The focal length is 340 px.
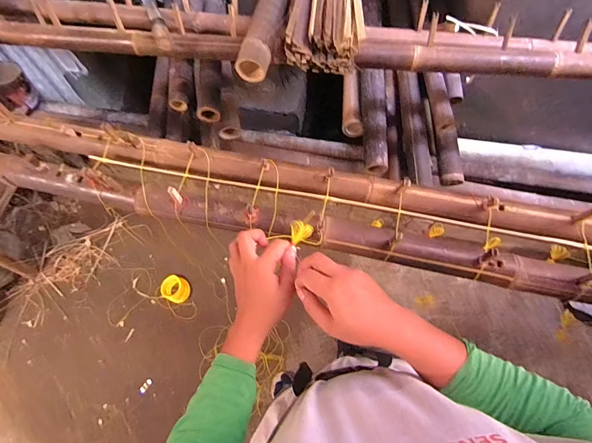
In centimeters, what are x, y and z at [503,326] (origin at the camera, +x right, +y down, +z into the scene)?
(91.0, 45.9, 147.4)

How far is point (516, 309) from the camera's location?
1.519 metres

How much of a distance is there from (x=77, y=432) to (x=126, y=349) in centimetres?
33.6

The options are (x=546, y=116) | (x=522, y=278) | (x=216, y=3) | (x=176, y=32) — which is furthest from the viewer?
(x=546, y=116)

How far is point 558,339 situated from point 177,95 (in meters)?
1.842

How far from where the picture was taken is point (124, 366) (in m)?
1.424

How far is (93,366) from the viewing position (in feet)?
4.670

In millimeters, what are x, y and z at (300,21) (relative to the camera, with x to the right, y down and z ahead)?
(12, -483, 813)

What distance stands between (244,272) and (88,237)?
1482 millimetres

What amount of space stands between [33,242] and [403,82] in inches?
70.31

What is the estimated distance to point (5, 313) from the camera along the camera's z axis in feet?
4.862

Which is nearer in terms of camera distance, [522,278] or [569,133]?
[522,278]

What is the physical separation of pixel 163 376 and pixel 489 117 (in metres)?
1.803

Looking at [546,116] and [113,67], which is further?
[113,67]

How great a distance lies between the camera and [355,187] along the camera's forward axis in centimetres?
73.8

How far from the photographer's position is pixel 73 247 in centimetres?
159.9

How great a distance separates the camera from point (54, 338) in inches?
57.74

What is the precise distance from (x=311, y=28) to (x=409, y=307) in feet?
4.129

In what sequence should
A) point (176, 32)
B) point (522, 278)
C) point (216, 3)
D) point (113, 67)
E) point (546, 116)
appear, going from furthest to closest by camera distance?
point (113, 67)
point (546, 116)
point (216, 3)
point (176, 32)
point (522, 278)

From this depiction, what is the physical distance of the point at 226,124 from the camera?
47.43 inches

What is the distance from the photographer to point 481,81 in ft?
4.327

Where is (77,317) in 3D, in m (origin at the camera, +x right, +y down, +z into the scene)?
(-0.977, 0.429, 1.505)

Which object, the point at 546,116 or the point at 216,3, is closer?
the point at 216,3
